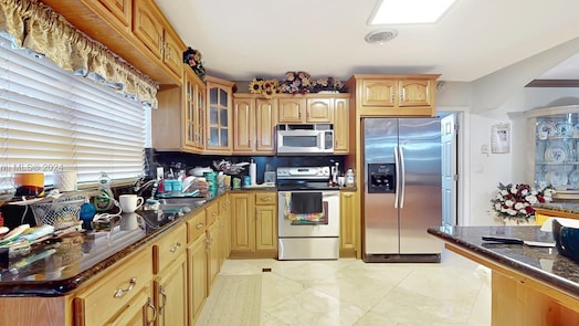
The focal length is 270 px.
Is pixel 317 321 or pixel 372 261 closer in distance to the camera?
pixel 317 321

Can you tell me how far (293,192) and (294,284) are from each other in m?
1.00

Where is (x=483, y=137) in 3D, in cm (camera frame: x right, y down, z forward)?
(258, -34, 374)

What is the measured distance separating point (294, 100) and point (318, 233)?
169 cm

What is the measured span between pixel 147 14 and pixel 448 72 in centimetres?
331

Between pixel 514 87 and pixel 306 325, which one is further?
pixel 514 87

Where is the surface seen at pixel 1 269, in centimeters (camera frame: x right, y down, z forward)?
(-76, 28, 66)

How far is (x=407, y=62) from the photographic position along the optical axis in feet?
10.1

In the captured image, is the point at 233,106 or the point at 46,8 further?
the point at 233,106

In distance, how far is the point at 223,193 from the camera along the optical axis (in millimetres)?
2791

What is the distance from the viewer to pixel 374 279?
267 cm

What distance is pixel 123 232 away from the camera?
109 cm

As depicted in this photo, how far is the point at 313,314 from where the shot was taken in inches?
79.2

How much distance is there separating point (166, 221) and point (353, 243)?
2.46 m

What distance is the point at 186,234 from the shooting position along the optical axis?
1.58m

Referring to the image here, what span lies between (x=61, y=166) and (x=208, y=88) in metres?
1.90

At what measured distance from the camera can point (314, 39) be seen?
2442 millimetres

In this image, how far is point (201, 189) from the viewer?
2.63 metres

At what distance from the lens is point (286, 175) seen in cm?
356

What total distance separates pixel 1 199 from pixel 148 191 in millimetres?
1293

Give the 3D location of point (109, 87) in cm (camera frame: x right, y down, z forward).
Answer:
(-128, -53, 185)

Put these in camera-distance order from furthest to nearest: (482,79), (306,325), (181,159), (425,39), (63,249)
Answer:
(482,79) → (181,159) → (425,39) → (306,325) → (63,249)

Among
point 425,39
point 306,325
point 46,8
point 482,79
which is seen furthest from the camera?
point 482,79
